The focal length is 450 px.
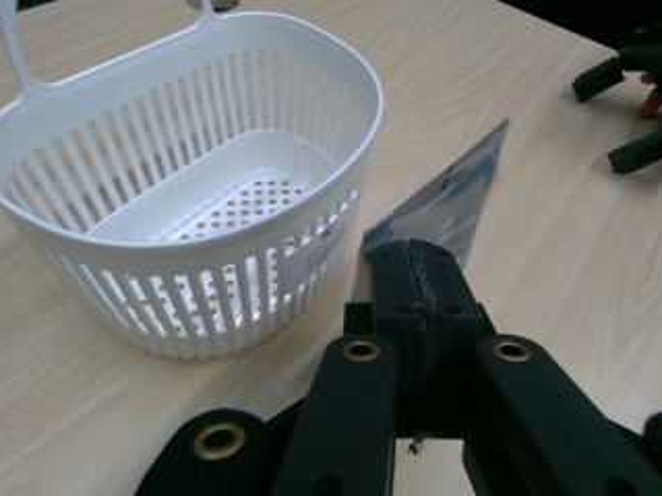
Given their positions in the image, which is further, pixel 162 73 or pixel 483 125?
pixel 483 125

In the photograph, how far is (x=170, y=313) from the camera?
0.190m

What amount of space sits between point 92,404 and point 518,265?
0.794ft

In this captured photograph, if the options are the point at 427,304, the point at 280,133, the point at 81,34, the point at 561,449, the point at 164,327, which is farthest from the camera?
the point at 81,34

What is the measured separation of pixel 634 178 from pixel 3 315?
0.421m

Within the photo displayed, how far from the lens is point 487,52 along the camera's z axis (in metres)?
0.433

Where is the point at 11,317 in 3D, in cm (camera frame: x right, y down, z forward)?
(-15.7, 3.4, 23.5)

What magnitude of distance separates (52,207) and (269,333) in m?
0.114

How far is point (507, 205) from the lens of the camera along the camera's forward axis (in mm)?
307

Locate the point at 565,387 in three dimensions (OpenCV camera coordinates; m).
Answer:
(0.033, 0.020, 0.061)

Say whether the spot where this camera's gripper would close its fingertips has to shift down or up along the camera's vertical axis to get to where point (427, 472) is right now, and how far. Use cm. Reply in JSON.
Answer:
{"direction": "down", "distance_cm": 9.4}

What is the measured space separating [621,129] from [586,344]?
23.4 cm

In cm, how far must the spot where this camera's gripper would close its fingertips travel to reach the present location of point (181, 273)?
8.1

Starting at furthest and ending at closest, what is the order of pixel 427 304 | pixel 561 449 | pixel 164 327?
pixel 164 327, pixel 427 304, pixel 561 449

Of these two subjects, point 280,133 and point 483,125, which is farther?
point 483,125

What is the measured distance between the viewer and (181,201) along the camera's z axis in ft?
0.879

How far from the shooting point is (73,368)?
8.67 inches

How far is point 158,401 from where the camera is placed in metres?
0.213

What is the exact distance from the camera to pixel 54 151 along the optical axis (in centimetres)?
19.5

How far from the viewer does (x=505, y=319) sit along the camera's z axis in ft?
0.818

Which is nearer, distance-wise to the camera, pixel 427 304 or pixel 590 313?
pixel 427 304

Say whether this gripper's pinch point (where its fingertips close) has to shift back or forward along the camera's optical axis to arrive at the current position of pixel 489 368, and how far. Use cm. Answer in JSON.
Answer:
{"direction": "back", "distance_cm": 4.5}

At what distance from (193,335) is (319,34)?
0.518 feet

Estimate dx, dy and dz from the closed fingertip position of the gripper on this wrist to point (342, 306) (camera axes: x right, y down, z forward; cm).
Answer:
(-1.2, 2.5, 13.6)

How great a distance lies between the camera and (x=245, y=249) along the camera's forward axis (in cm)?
15.5

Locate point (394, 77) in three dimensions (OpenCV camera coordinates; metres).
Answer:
(0.056, -0.151, 0.392)

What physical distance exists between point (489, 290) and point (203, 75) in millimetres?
198
